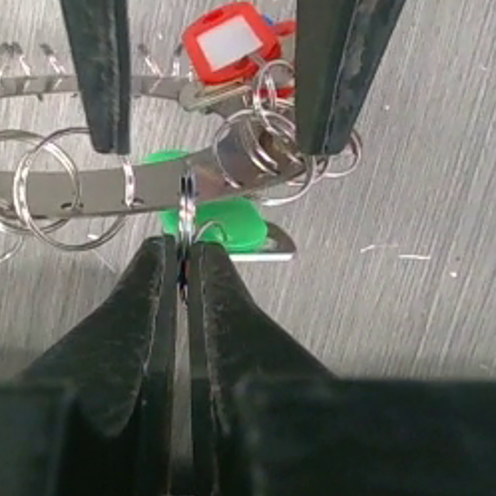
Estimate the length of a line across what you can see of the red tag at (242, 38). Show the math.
Real size ≈ 2.2 cm
Edge pixels: (193, 63), (270, 24)
Size in pixels = sqrt((270 - 193)^2 + (63 - 24)^2) = 86 px
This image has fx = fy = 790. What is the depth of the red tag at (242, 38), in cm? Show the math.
Depth = focal length * real size / size in pixels = 790 * 2.2 / 86 = 20.2 cm
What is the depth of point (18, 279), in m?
0.417
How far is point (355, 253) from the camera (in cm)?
42.0
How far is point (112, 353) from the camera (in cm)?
9.0
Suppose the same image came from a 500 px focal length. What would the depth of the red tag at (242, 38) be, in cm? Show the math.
Depth = focal length * real size / size in pixels = 500 * 2.2 / 86 = 12.8 cm
